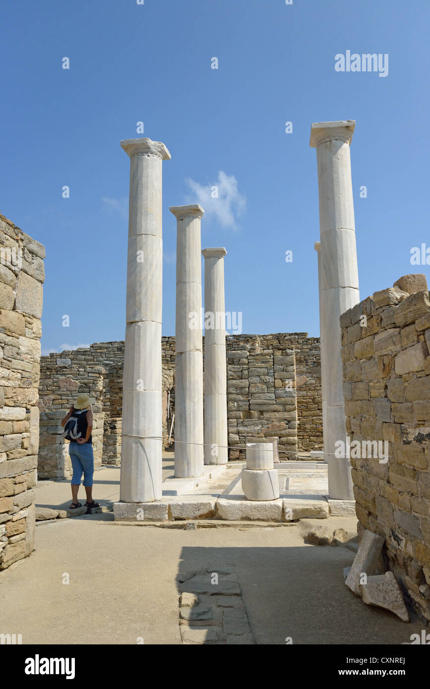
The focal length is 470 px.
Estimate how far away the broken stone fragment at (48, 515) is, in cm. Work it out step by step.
Endpoints: (35, 514), (58, 514)
Actual size ≈ 33.7 cm
Size in the image = 58 - 35 = 23 px
Distance = focal length · actual size / size in the image = 470 · 33.7 / 23 = 688.7 cm
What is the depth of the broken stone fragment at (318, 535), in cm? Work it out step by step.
Endpoints: (304, 537), (333, 537)
Actual size ≈ 36.2 cm
Size in the image = 333 - 304 = 29 px
Distance = focal length · actual size / size in the image = 470 · 36.2 / 29 = 586.7 cm
